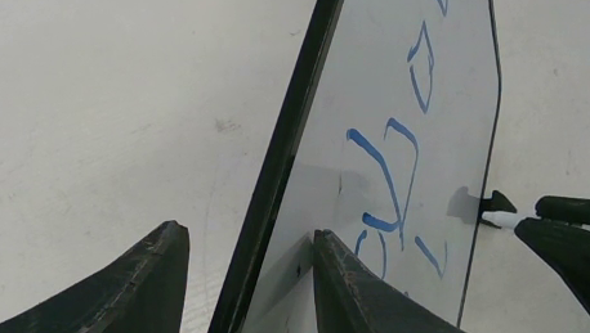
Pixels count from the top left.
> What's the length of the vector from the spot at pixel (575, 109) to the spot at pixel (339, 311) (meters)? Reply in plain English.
Going straight from the spot at pixel (575, 109) to the spot at pixel (339, 311) covers 0.444 meters.
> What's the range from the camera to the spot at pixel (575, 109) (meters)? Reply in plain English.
The estimated depth of the spot at pixel (575, 109) from the camera is 0.470 meters.
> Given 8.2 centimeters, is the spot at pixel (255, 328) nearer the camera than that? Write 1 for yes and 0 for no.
0
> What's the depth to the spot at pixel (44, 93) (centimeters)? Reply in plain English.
In this image, the depth of the spot at pixel (44, 93) is roughly 43.4 centimeters.
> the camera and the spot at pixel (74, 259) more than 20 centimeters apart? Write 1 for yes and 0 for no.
1
